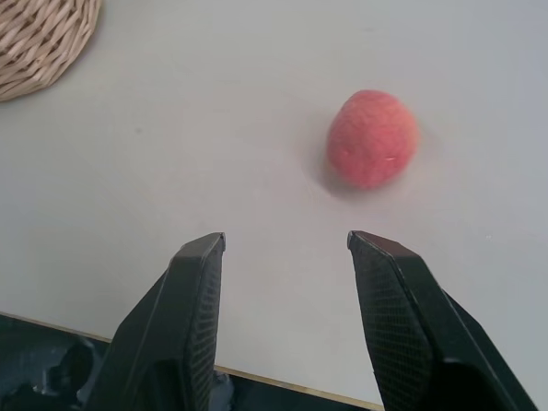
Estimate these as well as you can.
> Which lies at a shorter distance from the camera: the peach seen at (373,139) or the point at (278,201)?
The peach seen at (373,139)
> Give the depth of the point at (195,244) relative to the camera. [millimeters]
89 millimeters
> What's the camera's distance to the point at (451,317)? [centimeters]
6.3 centimeters
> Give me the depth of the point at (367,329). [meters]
0.090 meters
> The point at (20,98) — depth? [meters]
0.334 meters
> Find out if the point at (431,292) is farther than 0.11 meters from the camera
No
